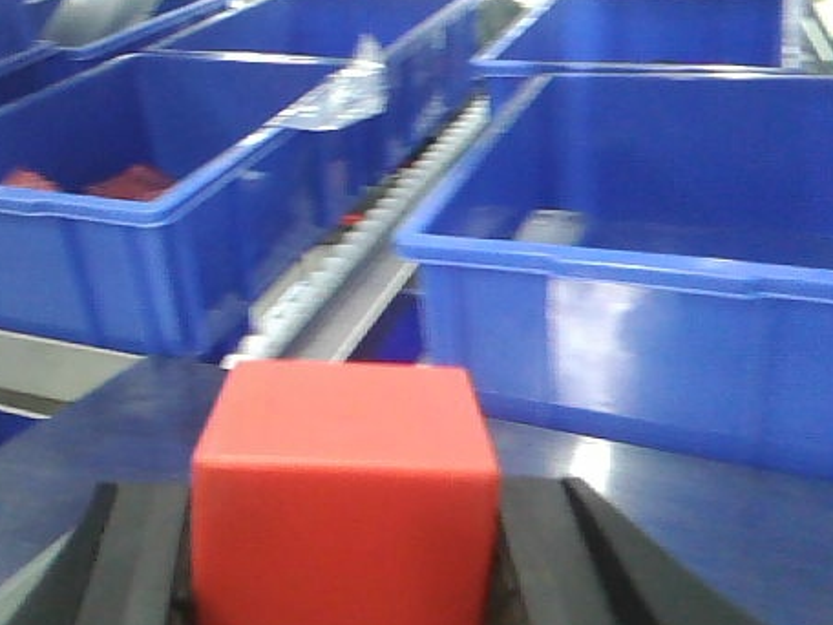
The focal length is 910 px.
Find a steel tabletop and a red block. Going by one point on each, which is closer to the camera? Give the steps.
Steel tabletop: pixel (30, 494), depth ≈ 60.2 cm
Red block: pixel (342, 536), depth ≈ 10.1 cm
Comparison: 10.1 < 60.2
Closer to the camera: red block
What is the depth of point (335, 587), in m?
0.104
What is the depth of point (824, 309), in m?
0.567
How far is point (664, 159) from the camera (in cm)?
97.7
